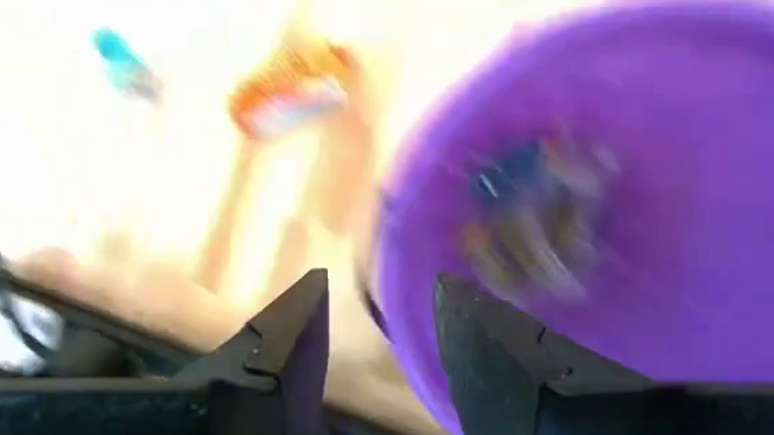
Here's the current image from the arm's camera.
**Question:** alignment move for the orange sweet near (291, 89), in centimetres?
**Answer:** left: 4.0 cm, up: 3.5 cm

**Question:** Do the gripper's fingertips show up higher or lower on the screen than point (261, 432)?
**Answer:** higher

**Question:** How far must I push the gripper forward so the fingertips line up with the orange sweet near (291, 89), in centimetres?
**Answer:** roughly 16.9 cm

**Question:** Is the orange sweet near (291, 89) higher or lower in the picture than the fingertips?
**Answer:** higher

